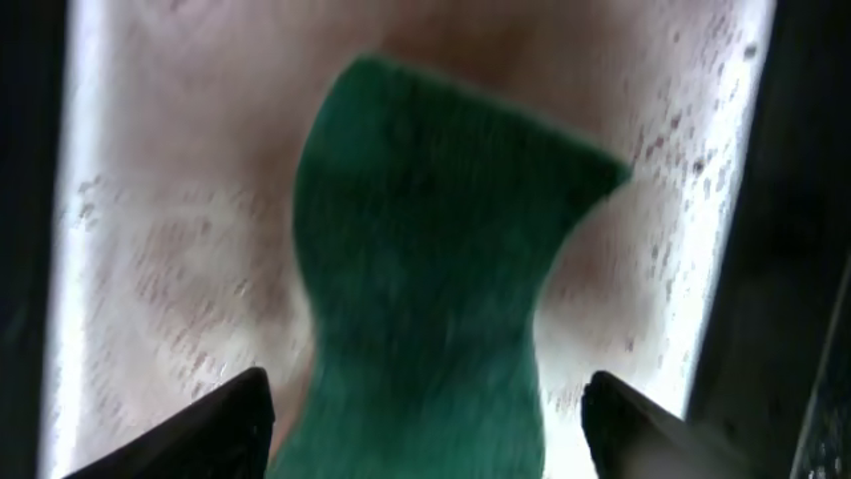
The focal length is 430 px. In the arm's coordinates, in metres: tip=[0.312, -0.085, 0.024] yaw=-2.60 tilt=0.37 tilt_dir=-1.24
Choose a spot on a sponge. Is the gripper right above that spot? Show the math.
Sponge: at (426, 266)
Spot straight below the gripper: (421, 381)
Error right in the image ≈ 0.000 m
Error up in the image ≈ 0.028 m
Image right, in the arm's axes = (cos(yaw), sin(yaw)) = (cos(-2.60), sin(-2.60)) = (-0.857, -0.516)
Image up, in the arm's axes = (-sin(yaw), cos(yaw)) = (0.516, -0.857)
Move = error right × image right + error up × image up = 0.000 × (-0.857, -0.516) + 0.028 × (0.516, -0.857) = (0.014, -0.024) m
Target = tip + move = (0.312, -0.085) + (0.014, -0.024) = (0.326, -0.109) m
Length of the move = √(0.014² + (-0.024)²) = 0.028 m
Lined up (within 0.02 m)? 0.028 ≥ 0.02, so no
